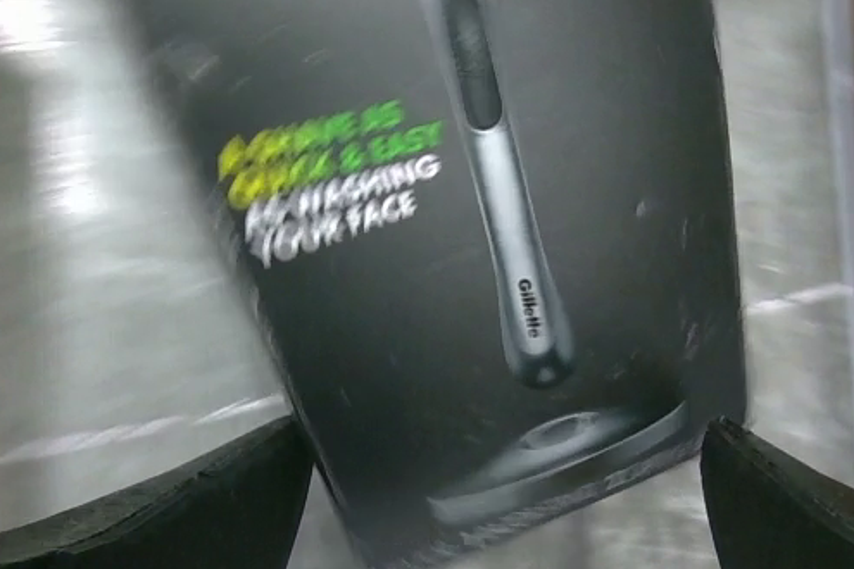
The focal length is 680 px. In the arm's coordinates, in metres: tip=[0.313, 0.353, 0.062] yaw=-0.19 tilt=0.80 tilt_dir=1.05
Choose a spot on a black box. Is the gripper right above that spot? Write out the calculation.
Black box: at (456, 140)
Going straight down, the gripper lands at: (501, 432)
Offset right in the picture ≈ -0.012 m
Offset up in the picture ≈ 0.059 m
Picture right, in the arm's axes = (cos(yaw), sin(yaw)) = (cos(-0.19), sin(-0.19)) = (0.982, -0.189)
Picture up, in the arm's axes = (-sin(yaw), cos(yaw)) = (0.189, 0.982)
Move = offset right × picture right + offset up × picture up = -0.012 × (0.982, -0.189) + 0.059 × (0.189, 0.982) = (-0.001, 0.060) m
New position = tip + move = (0.313, 0.353) + (-0.001, 0.060) = (0.312, 0.413) m
Distance to move = √((-0.001)² + 0.060²) = 0.060 m
Lined up (within 0.02 m)? 0.060 ≥ 0.02, so no
